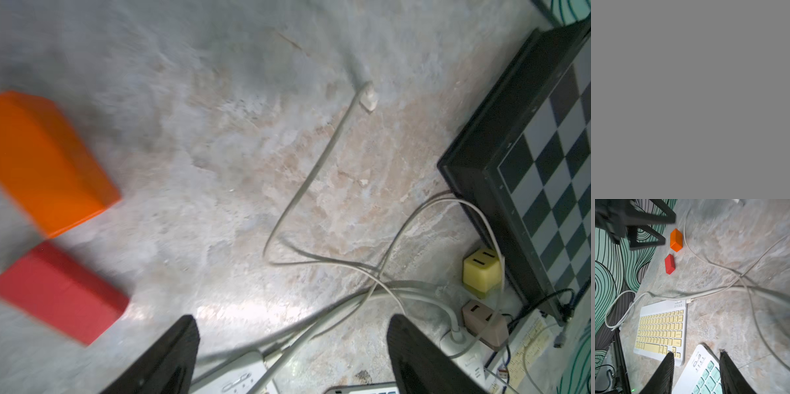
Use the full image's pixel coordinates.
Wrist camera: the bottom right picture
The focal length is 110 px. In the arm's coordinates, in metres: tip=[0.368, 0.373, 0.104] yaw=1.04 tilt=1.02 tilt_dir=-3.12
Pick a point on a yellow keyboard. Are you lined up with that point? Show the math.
Yellow keyboard: at (661, 329)
Going straight down, the gripper lands at: (737, 349)
Error right in the image ≈ -0.200 m
Error up in the image ≈ 0.035 m
Image right, in the arm's axes = (cos(yaw), sin(yaw)) = (cos(1.04), sin(1.04)) = (0.506, 0.862)
Image up, in the arm's axes = (-sin(yaw), cos(yaw)) = (-0.862, 0.506)
Move = error right · image right + error up · image up = -0.200 · (0.506, 0.862) + 0.035 · (-0.862, 0.506) = (-0.131, -0.155) m
Goal = tip + move = (0.368, 0.373) + (-0.131, -0.155) = (0.237, 0.218) m
Distance to move = √((-0.131)² + (-0.155)²) = 0.203 m
Lined up (within 0.02 m)? 0.203 ≥ 0.02, so no
